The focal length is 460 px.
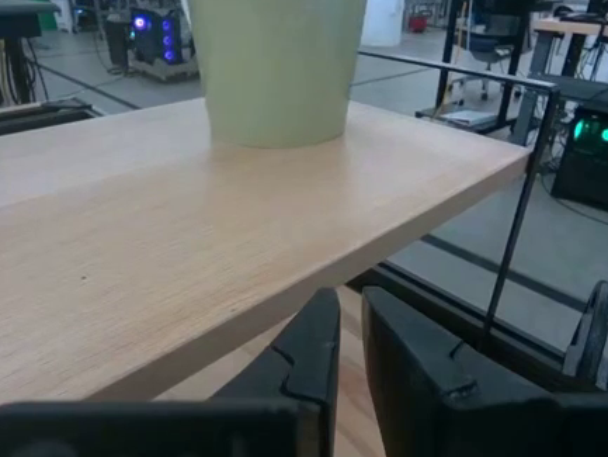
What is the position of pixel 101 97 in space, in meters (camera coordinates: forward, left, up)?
(3.400, 1.515, 0.980)

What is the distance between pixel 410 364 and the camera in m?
0.074

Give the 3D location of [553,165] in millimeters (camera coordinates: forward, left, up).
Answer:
(2571, -1420, 359)

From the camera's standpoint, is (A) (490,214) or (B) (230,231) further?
(A) (490,214)

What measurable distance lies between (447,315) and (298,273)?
22.3 centimetres

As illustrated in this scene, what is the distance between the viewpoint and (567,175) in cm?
234.0

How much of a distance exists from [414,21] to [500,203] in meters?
3.466

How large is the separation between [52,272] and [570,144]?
8.568 feet

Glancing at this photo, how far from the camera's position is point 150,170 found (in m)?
0.200

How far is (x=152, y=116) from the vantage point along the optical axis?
269 millimetres

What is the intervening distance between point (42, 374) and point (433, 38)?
5650 mm

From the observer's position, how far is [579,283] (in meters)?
1.725

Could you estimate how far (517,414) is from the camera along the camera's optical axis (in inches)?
1.77

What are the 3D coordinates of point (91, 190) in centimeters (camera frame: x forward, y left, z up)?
(18.2, 8.5, 1.5)

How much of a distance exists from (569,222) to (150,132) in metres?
2.319

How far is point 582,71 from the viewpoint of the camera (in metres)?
2.637

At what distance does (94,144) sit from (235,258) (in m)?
0.130

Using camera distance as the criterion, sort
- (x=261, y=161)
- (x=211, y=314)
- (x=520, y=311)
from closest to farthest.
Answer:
(x=211, y=314)
(x=261, y=161)
(x=520, y=311)

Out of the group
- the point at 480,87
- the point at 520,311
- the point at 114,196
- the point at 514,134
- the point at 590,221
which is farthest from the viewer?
the point at 480,87

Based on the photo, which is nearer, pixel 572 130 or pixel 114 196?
pixel 114 196

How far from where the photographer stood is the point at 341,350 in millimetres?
312

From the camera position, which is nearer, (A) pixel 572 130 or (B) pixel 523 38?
(A) pixel 572 130

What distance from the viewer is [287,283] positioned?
0.132m
